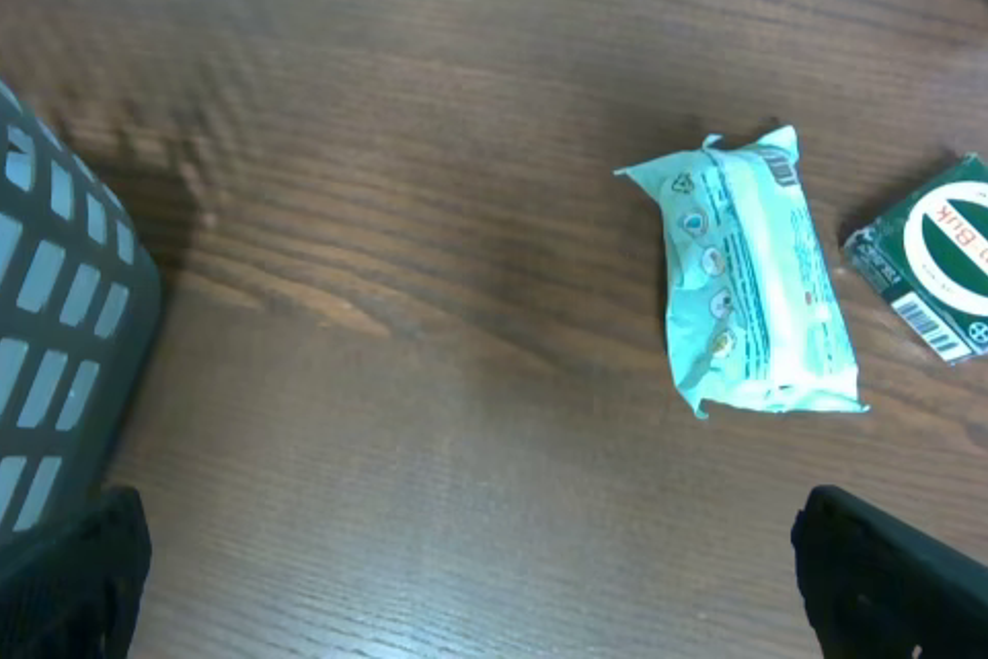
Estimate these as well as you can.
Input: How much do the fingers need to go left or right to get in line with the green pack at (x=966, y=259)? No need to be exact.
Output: 20 centimeters right
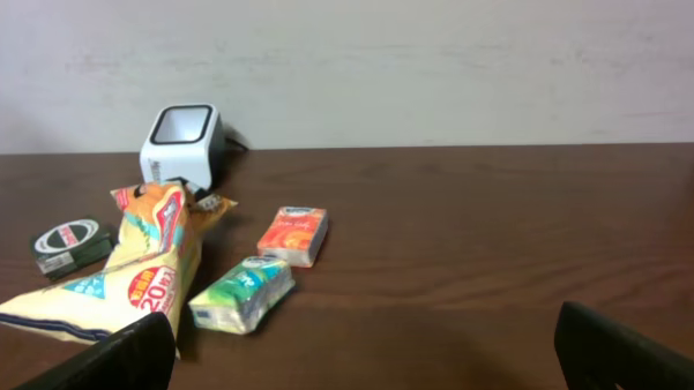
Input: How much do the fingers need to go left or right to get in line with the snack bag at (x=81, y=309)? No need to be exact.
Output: 19 centimeters left
